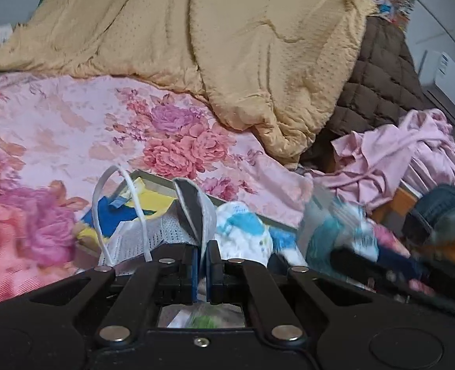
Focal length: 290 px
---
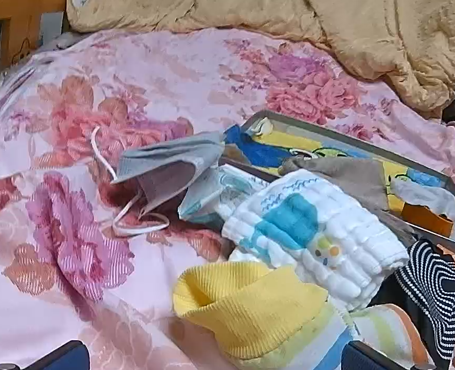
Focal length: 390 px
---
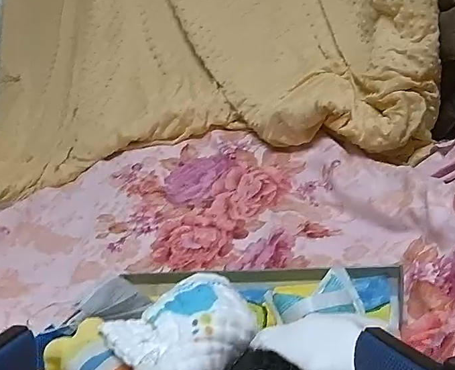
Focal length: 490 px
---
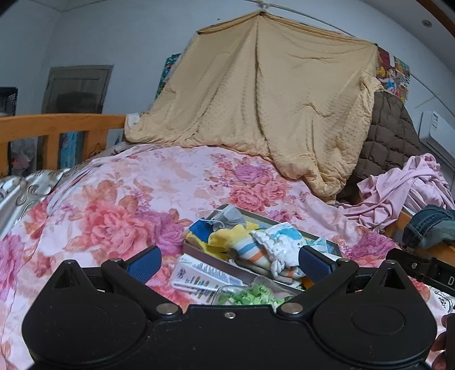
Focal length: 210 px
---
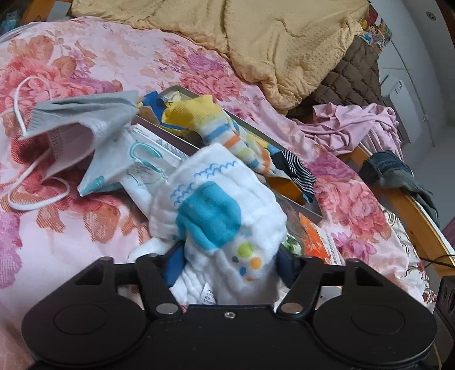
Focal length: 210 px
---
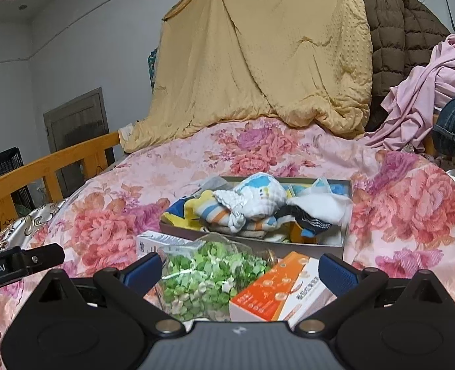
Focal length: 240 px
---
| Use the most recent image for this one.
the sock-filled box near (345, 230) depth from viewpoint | 341 mm. |
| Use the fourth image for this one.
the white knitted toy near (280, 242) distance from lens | 394 mm. |
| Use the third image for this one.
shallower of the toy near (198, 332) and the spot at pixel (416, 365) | The spot at pixel (416, 365). |
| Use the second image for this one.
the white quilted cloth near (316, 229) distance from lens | 277 mm. |
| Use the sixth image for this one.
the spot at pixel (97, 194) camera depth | 550 mm. |
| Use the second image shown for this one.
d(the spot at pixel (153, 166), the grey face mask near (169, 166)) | 14 mm. |
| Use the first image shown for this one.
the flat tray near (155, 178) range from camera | 529 mm. |
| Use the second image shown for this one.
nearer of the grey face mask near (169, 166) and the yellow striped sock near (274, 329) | The yellow striped sock. |
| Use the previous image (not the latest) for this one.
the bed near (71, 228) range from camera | 101 mm. |
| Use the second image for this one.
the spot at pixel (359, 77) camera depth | 922 mm. |
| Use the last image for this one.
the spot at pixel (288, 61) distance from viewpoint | 1033 mm. |
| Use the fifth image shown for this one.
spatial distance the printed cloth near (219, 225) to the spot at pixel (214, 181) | 30 mm. |
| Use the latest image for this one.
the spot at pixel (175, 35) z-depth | 1285 mm. |
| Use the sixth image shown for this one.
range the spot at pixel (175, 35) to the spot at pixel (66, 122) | 1326 mm. |
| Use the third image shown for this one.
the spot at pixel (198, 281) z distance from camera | 429 mm. |
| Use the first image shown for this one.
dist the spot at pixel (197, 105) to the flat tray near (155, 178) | 389 mm. |
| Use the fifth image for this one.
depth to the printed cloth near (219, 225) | 124 mm. |
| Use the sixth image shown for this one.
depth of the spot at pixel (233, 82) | 1074 mm. |
